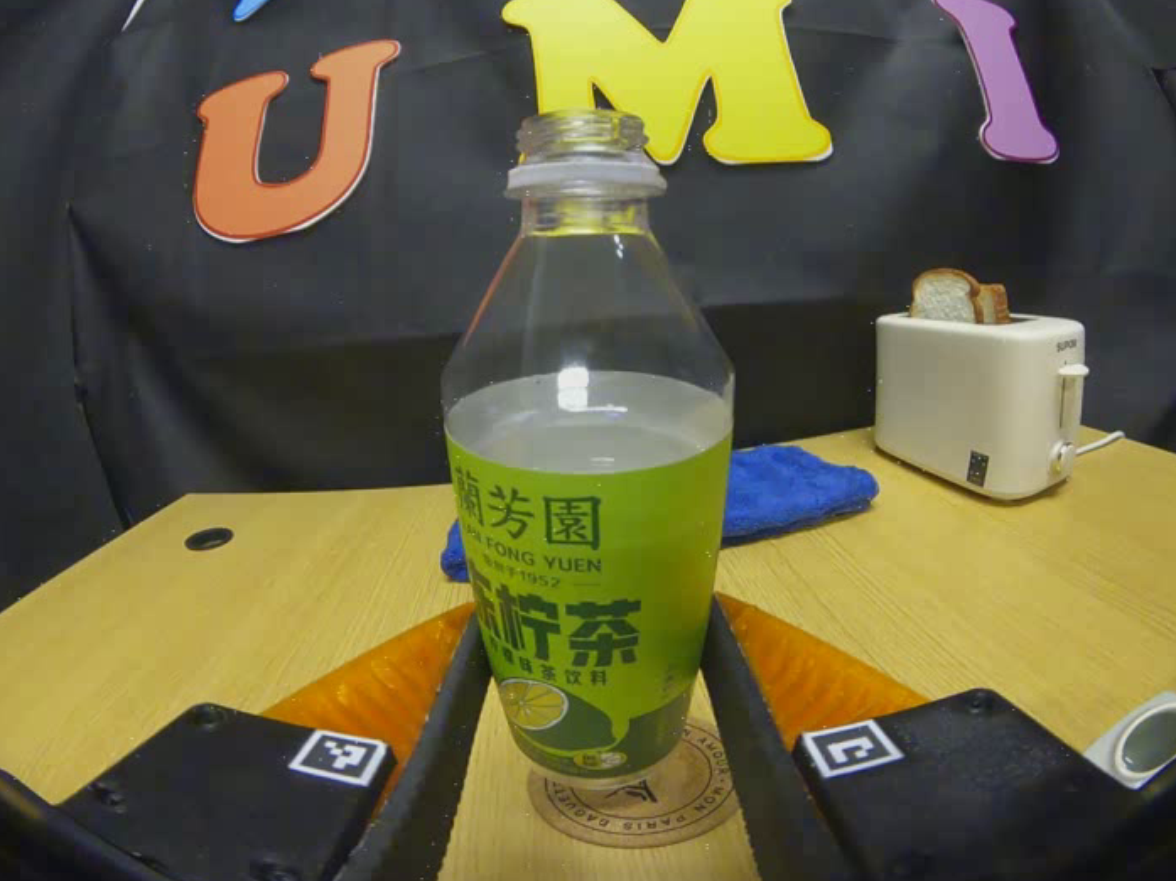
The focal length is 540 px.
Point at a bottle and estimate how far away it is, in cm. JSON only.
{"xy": [591, 387], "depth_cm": 9.0}
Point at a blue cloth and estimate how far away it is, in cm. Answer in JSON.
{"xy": [793, 488], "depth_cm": 36.9}
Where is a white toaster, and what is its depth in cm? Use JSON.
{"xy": [981, 383], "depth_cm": 31.6}
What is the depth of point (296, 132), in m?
0.501
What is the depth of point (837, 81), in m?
0.465
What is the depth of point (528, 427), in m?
0.089
